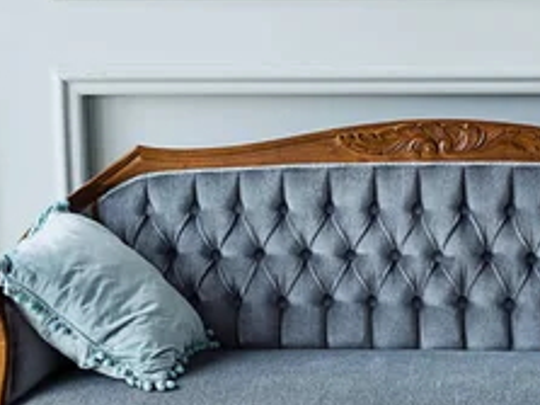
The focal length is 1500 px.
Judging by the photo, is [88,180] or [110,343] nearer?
[110,343]

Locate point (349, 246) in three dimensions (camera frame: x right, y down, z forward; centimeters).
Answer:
(15, 8, 280)

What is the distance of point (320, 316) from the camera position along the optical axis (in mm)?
2785

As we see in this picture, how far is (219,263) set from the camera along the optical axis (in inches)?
111

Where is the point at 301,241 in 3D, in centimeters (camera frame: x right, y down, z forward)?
(6, 7, 282)

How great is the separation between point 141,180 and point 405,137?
19.9 inches

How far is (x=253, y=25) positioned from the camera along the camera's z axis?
9.88ft

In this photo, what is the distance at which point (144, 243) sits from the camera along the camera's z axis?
2849 mm

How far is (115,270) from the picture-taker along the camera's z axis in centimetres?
261

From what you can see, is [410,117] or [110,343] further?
[410,117]

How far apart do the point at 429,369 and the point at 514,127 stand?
0.53 metres

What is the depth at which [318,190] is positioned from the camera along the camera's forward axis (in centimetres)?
281

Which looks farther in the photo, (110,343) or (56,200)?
(56,200)

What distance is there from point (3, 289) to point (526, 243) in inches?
36.9

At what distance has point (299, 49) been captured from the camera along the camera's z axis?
9.85ft

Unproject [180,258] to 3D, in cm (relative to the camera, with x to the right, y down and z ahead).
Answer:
(-17, 10, 284)

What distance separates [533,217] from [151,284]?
0.71m

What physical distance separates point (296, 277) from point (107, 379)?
0.43m

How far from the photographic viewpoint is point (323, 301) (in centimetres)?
279

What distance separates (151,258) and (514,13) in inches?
33.5

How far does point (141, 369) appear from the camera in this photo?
2.49m
